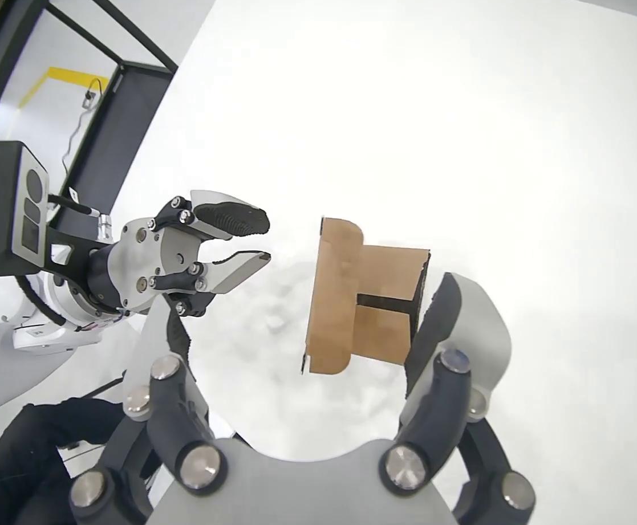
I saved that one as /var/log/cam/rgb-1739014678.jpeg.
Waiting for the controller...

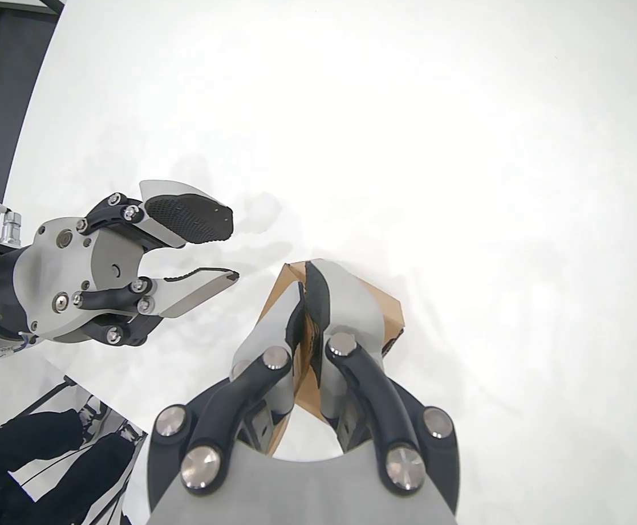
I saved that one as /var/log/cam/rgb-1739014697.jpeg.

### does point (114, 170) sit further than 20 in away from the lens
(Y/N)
N.

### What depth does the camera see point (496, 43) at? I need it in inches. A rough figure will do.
9 in.

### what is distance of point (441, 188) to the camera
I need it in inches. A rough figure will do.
9 in.

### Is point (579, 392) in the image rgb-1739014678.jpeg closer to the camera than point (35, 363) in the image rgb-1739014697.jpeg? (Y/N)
Y.

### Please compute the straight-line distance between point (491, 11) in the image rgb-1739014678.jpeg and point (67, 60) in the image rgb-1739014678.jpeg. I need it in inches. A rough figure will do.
104 in.

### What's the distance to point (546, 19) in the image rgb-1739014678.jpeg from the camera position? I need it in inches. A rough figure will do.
11 in.

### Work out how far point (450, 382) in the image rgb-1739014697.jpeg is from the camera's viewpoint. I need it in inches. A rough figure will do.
10 in.

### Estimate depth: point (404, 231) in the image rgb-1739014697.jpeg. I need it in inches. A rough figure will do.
10 in.

